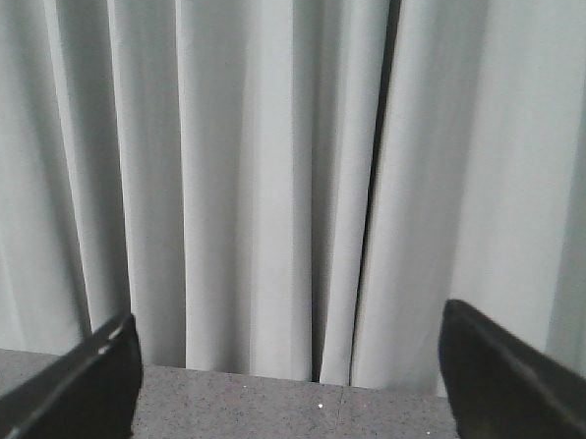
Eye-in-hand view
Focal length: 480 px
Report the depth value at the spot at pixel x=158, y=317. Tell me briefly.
In camera coordinates, the spot at pixel x=158, y=317 has a depth of 73.9 cm.
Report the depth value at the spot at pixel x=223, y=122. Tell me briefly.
In camera coordinates, the spot at pixel x=223, y=122 has a depth of 64.6 cm.
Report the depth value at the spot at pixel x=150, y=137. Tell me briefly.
In camera coordinates, the spot at pixel x=150, y=137 has a depth of 66.6 cm.
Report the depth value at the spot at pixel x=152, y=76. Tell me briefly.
In camera coordinates, the spot at pixel x=152, y=76 has a depth of 64.5 cm.
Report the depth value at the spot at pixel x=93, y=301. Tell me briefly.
In camera coordinates, the spot at pixel x=93, y=301 has a depth of 72.7 cm.
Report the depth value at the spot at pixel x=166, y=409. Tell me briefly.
In camera coordinates, the spot at pixel x=166, y=409 has a depth of 62.1 cm.
